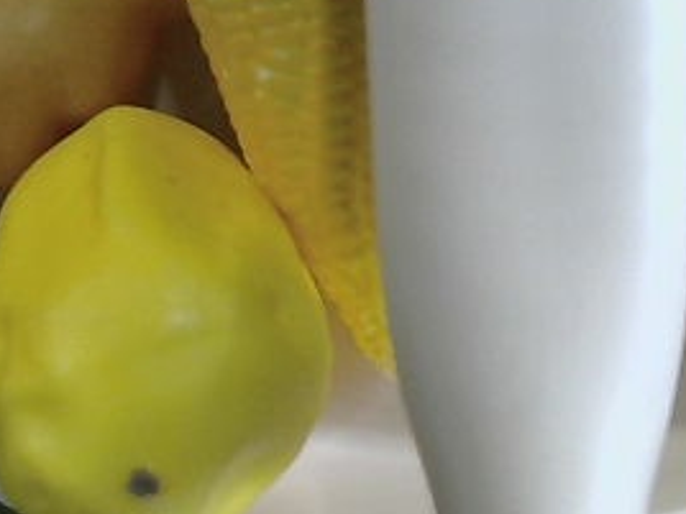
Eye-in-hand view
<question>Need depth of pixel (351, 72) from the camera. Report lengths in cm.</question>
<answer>16.8cm.</answer>
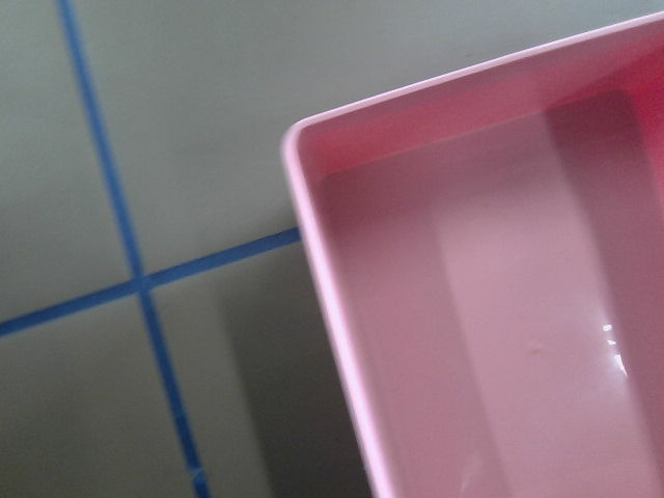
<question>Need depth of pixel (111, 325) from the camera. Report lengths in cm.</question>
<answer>33.8cm.</answer>
